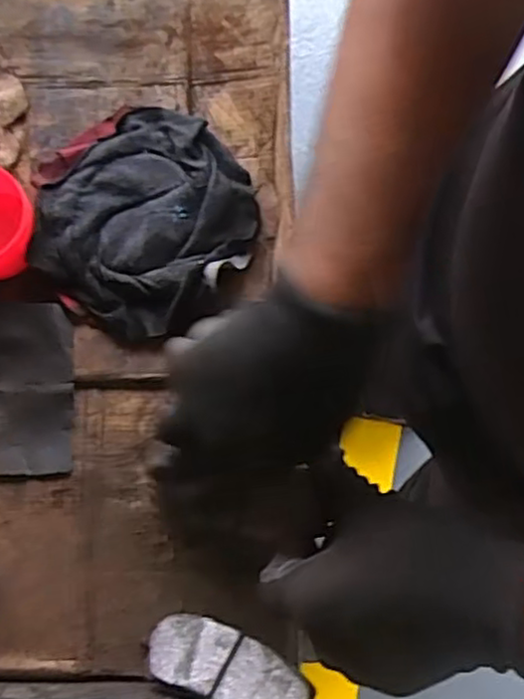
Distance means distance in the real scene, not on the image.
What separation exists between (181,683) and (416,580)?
173mm

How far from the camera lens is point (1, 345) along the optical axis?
48.0cm

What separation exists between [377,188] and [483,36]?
80 millimetres

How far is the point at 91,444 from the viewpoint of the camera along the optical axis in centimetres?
47.7

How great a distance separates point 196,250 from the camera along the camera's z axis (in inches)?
18.61

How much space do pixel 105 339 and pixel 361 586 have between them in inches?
9.66

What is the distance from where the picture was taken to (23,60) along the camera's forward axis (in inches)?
20.36

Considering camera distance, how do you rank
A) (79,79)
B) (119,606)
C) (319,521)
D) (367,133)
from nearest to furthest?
(367,133) → (319,521) → (119,606) → (79,79)

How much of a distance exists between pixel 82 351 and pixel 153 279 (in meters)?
0.07

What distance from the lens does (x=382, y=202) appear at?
31.0cm

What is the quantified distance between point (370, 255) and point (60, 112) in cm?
30.9

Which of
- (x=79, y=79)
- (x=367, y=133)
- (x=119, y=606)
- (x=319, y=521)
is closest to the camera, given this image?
(x=367, y=133)

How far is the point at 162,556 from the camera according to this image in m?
0.46

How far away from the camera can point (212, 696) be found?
1.333 ft

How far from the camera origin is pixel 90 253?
0.48 m

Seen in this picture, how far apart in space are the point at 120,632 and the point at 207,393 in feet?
0.65

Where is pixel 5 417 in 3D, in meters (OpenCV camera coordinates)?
(-0.179, 0.047, 0.480)

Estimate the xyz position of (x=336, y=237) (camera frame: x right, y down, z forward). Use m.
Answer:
(0.034, -0.051, 0.316)

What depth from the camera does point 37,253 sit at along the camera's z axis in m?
0.47

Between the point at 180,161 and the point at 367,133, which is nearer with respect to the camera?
the point at 367,133

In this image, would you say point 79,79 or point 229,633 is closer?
point 229,633

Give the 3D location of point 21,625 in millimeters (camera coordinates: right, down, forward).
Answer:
(-160, 184, 458)

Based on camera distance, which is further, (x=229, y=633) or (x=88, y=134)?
(x=88, y=134)
